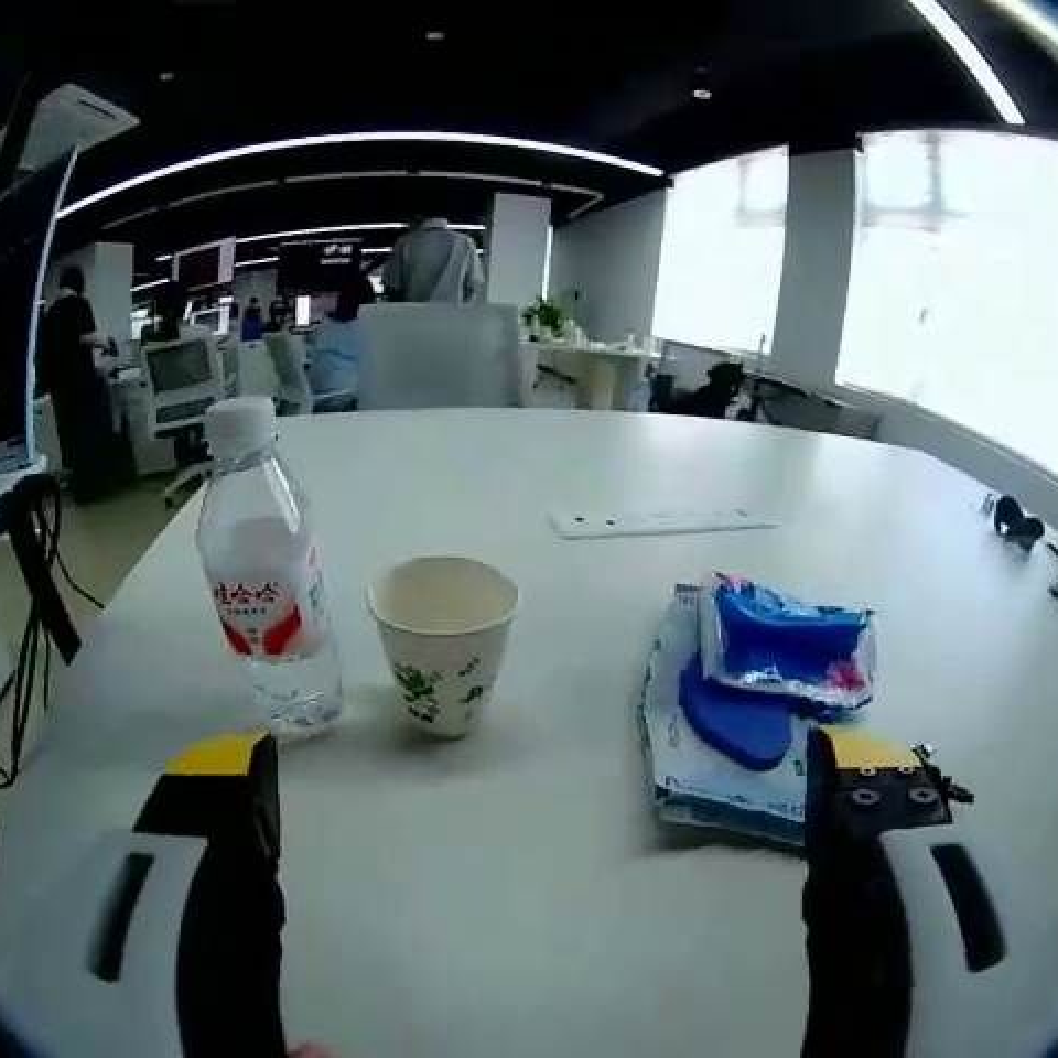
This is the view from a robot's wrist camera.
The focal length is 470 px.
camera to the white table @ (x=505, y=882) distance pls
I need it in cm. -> 16.7 cm
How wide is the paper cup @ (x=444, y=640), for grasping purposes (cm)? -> 6.1 cm
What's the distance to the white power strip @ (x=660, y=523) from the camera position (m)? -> 0.512 m
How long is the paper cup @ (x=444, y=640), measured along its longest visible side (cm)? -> 9.1 cm
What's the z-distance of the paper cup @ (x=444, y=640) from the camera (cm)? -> 19.8 cm
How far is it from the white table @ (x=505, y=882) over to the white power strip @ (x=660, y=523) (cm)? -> 41.8 cm
